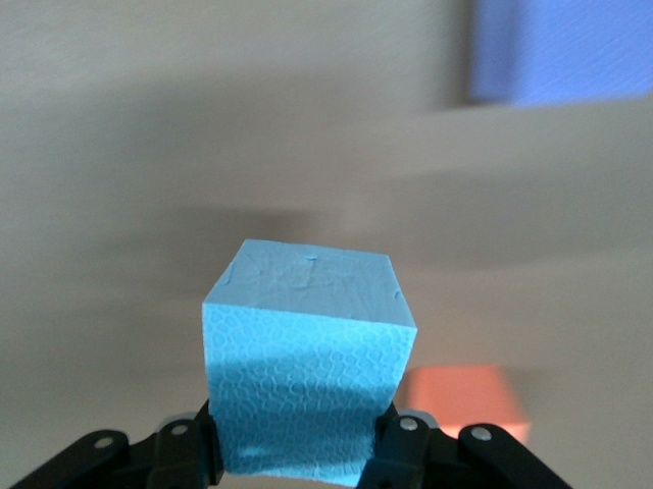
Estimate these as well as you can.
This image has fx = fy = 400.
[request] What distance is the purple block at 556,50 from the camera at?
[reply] Approximately 15.8 centimetres
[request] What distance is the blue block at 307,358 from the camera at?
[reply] Approximately 11.0 centimetres
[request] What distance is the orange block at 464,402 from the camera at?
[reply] Approximately 29.4 centimetres
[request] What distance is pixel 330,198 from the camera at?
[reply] Approximately 25.4 centimetres
